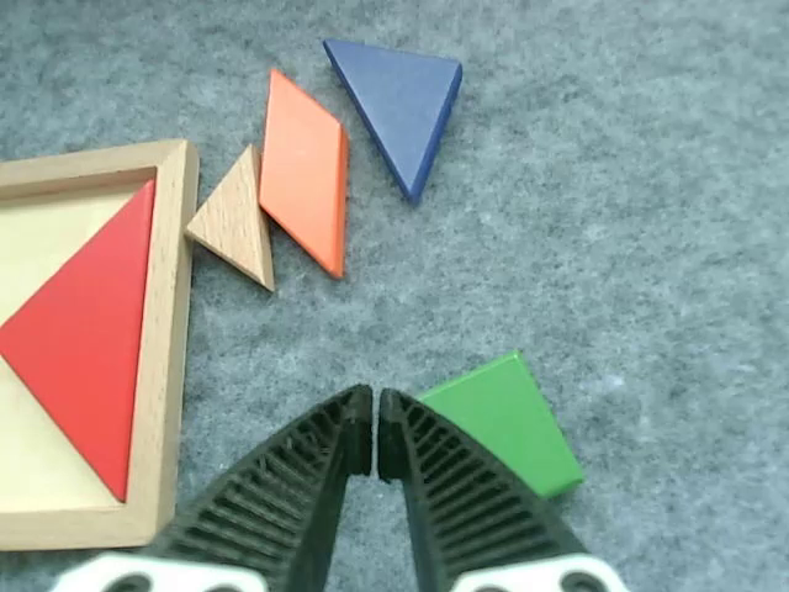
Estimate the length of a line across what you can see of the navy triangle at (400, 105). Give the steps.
Actual size ≈ 3.3 cm
Edges: (366, 124), (461, 72)
Size in pixels = sqrt((461 - 366)^2 + (124 - 72)^2) = 108 px
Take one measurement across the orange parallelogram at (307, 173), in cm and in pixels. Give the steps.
Actual size ≈ 2.6 cm
Edges: (262, 172), (346, 175)
Size in pixels = sqrt((346 - 262)^2 + (175 - 172)^2) = 84 px
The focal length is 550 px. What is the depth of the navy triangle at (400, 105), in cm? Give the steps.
Distance = focal length * actual size / size in pixels = 550 * 3.3 / 108 = 16.8 cm
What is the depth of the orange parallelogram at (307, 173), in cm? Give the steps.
Distance = focal length * actual size / size in pixels = 550 * 2.6 / 84 = 17.0 cm
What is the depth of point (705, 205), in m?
0.155
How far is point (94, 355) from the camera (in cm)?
15.8
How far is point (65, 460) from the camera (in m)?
0.158
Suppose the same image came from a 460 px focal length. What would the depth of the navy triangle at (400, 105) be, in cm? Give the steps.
Distance = focal length * actual size / size in pixels = 460 * 3.3 / 108 = 14.1 cm
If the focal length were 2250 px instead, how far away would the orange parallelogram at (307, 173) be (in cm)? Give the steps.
Distance = focal length * actual size / size in pixels = 2250 * 2.6 / 84 = 69.6 cm
